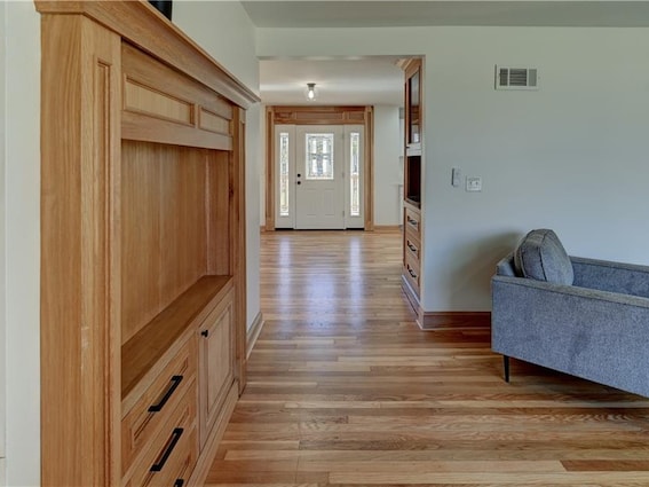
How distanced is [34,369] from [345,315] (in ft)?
12.9

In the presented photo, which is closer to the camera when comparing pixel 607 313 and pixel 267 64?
pixel 607 313

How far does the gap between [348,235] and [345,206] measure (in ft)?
2.94

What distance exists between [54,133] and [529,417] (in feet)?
8.61

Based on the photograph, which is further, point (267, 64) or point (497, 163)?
point (267, 64)

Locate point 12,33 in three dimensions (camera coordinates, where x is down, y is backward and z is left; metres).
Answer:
(-0.36, -0.99, 0.53)

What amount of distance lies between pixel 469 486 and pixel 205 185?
1760mm

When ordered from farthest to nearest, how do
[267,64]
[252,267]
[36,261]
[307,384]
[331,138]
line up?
[331,138] → [267,64] → [252,267] → [307,384] → [36,261]

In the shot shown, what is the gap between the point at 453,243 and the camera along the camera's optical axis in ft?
14.6

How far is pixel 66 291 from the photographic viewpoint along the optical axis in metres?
1.10

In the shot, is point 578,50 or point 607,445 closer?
point 607,445

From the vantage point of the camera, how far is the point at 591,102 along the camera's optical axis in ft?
14.2

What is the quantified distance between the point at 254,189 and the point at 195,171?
5.01 ft

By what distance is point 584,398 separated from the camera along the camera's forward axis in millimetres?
3159

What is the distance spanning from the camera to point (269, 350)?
4004 millimetres

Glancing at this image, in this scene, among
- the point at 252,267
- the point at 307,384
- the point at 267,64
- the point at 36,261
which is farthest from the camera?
the point at 267,64

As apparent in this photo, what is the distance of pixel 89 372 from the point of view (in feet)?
3.76

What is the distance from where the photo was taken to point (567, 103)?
4315 mm

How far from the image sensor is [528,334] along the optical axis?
3.17 meters

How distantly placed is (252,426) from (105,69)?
80.7 inches

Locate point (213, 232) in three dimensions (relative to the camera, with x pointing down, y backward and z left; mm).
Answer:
(-56, -2870, 547)

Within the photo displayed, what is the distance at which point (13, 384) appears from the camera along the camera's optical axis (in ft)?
3.43

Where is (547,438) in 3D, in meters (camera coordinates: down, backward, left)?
(0.90, -2.70, -1.03)
